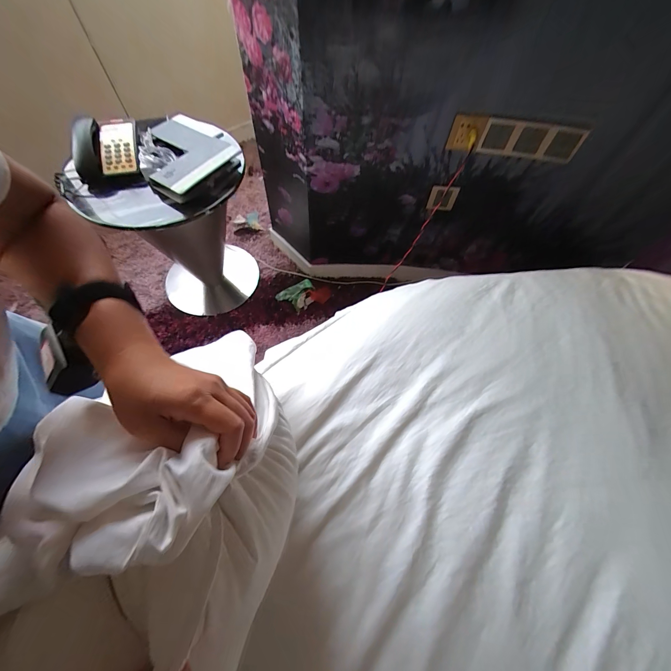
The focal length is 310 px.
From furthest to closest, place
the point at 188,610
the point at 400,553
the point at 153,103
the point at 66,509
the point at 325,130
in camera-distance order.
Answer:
the point at 153,103 > the point at 325,130 > the point at 400,553 > the point at 188,610 > the point at 66,509

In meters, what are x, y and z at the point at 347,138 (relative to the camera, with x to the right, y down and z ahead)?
(0.033, -0.526, 0.815)

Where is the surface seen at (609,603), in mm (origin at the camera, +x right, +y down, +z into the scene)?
(389, 380, 434)

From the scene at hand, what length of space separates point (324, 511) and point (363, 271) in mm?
995

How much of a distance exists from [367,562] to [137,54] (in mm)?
1647

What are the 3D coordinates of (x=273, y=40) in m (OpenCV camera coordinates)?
(-0.133, -0.638, 0.661)

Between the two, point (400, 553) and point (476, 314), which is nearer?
point (400, 553)

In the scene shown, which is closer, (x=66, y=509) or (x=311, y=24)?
(x=66, y=509)

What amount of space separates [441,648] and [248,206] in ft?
4.996

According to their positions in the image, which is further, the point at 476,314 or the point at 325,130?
the point at 325,130

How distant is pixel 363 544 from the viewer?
46.0cm

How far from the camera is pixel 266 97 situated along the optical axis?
0.810 meters

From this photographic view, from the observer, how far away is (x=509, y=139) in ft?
2.700

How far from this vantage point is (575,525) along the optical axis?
1.569 ft

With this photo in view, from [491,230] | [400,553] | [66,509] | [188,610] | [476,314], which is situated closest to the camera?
[66,509]

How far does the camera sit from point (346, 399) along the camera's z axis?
1.870 ft

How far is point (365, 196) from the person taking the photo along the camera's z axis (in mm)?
983

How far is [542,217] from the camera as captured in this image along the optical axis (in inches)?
40.79

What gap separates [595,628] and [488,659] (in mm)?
162

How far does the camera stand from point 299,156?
34.05 inches

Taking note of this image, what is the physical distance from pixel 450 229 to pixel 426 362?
0.735m

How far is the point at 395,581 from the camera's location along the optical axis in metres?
0.438

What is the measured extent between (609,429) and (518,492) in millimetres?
210
